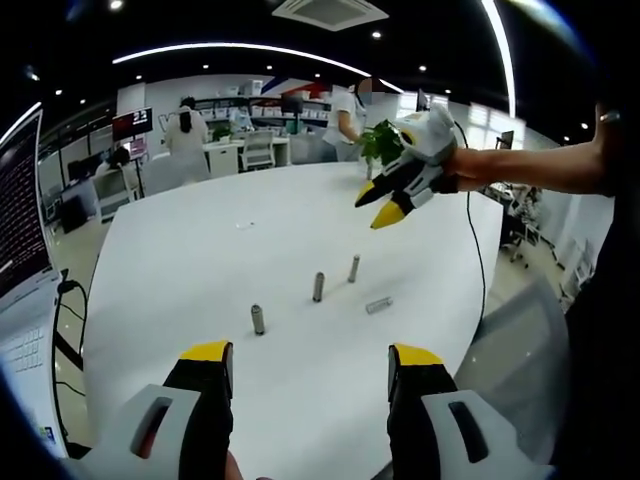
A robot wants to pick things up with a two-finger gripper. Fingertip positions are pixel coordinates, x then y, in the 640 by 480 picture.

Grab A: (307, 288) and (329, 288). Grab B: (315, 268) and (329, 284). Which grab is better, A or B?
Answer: A

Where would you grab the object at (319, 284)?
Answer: [[305, 298], [329, 280]]

